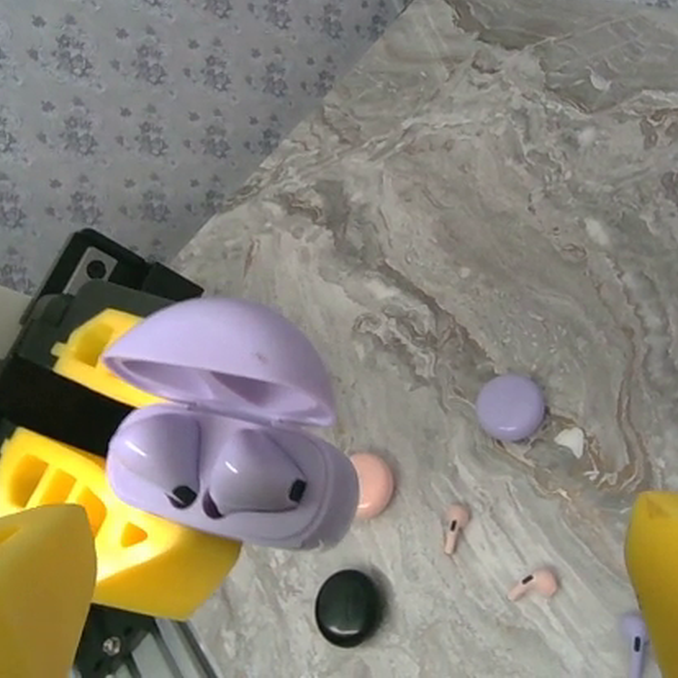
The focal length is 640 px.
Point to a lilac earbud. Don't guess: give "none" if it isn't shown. (632, 642)
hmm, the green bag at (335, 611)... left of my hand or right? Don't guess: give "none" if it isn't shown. none
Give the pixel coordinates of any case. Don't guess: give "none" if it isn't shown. (316, 506)
